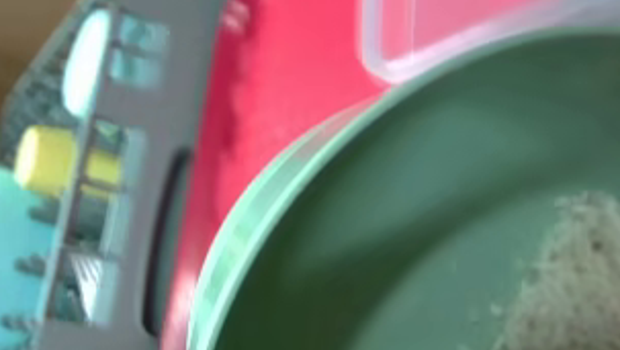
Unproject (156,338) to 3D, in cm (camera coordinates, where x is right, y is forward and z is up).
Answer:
(-11.0, 46.4, -11.7)

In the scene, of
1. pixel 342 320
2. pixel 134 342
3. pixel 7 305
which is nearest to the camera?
pixel 342 320

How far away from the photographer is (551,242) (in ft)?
0.478

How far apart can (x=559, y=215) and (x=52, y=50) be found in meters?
0.702

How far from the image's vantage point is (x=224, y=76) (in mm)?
522

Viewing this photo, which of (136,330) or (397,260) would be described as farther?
(136,330)

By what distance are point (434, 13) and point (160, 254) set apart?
0.321 metres

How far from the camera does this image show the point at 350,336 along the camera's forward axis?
0.137m

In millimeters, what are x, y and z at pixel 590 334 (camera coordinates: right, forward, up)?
(54, 144, -32)

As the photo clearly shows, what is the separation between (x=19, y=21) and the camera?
0.981 m

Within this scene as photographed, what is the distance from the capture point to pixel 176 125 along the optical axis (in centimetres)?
50.7

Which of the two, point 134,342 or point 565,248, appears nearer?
point 565,248

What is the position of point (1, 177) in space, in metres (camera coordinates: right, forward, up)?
(-0.281, 0.567, -0.002)

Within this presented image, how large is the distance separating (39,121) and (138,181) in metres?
0.438

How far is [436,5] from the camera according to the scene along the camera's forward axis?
218 mm

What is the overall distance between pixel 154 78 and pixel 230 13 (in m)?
0.084

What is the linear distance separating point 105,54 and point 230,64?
99 mm

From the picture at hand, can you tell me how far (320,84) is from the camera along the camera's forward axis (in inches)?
16.31

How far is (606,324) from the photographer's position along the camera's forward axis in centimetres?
14.4

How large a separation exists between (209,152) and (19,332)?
0.249 m

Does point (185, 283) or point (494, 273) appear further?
point (185, 283)

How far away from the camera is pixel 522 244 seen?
14.5 cm

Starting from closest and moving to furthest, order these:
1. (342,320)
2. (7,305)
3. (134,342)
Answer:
(342,320)
(134,342)
(7,305)
